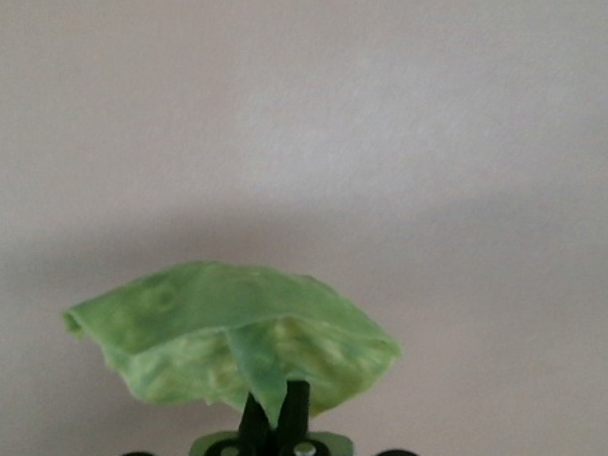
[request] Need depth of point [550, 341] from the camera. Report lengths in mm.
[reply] 296 millimeters
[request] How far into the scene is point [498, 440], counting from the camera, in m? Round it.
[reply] 0.30 meters
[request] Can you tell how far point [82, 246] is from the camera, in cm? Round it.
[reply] 28 centimeters
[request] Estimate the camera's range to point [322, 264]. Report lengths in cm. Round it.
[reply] 29 centimeters
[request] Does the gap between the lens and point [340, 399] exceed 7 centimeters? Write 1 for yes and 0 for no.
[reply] 1
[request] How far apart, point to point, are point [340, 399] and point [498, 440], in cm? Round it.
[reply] 19 centimeters
